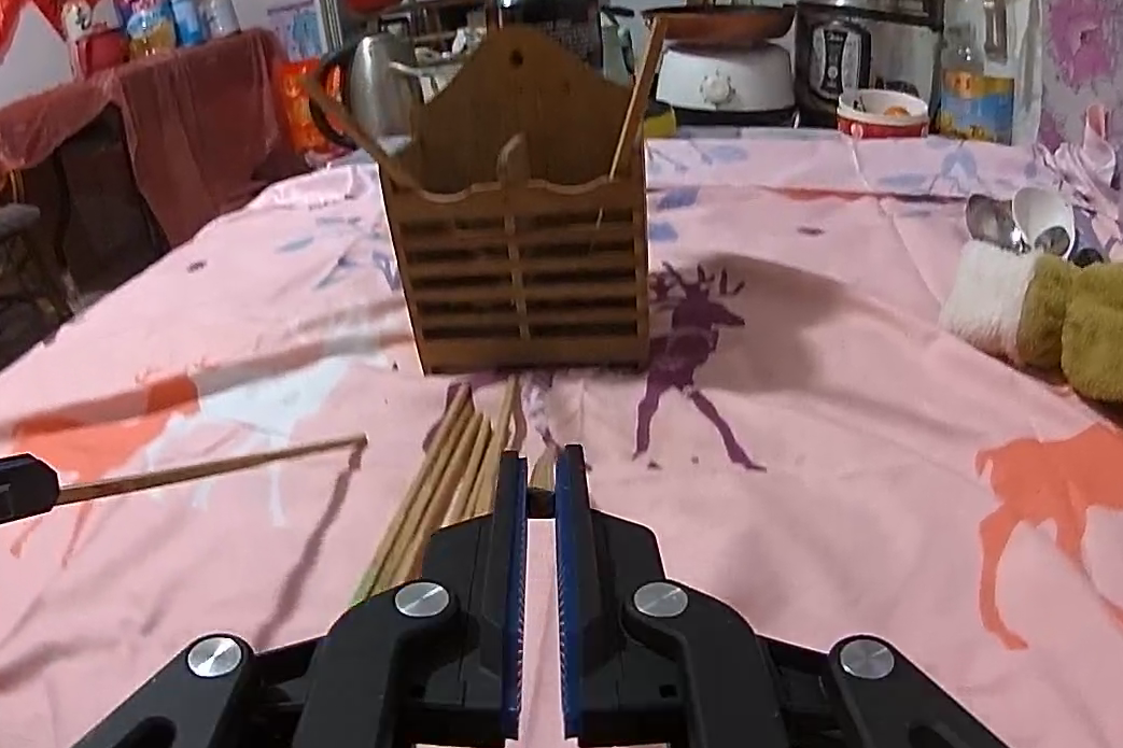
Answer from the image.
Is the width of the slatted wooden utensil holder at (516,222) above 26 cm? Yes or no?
No.
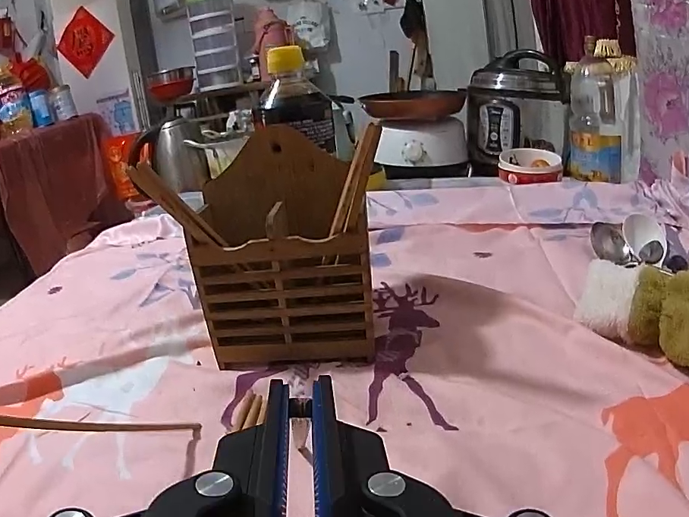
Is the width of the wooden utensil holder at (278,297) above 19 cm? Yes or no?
No.
